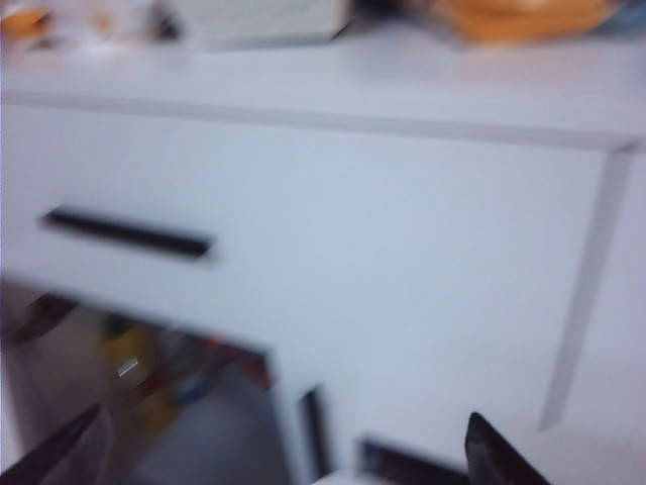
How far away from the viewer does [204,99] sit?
248mm

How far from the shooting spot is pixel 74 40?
0.351 m

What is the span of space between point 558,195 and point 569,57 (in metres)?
0.088

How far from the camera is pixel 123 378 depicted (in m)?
0.682

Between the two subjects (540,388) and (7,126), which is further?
(7,126)

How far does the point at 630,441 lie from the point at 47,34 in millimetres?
488

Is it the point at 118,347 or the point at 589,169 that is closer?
the point at 589,169

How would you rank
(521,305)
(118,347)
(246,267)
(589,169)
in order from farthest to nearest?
(118,347), (246,267), (521,305), (589,169)

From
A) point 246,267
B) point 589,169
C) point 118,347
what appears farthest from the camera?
point 118,347

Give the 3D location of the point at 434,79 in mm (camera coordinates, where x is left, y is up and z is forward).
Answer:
(-49, 75, 215)

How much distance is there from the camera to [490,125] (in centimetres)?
19.3

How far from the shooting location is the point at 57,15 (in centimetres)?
34.2

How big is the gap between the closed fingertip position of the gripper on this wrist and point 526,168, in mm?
152

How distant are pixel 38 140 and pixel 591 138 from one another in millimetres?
338

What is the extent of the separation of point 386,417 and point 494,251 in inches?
6.79

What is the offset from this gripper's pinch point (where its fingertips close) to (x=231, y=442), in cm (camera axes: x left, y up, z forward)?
(14.6, -28.3, 63.9)

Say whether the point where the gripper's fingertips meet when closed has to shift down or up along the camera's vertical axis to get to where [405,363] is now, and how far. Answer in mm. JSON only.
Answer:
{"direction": "down", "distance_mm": 41}

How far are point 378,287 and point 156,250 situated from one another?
155mm

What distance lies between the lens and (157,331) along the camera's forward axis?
0.709 meters

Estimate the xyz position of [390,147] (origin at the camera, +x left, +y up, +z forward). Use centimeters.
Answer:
(-2.9, 4.4, 21.6)

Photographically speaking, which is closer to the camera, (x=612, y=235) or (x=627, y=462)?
(x=612, y=235)

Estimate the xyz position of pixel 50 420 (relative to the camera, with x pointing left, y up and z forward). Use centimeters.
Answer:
(37.2, -24.0, 61.6)

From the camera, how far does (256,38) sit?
1.031 feet

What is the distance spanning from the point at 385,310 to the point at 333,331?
0.047 metres

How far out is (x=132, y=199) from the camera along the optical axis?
0.316 metres

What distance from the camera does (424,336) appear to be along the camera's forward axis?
274mm

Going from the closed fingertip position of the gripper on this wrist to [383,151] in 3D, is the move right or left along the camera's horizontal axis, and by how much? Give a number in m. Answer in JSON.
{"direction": "right", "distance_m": 0.035}
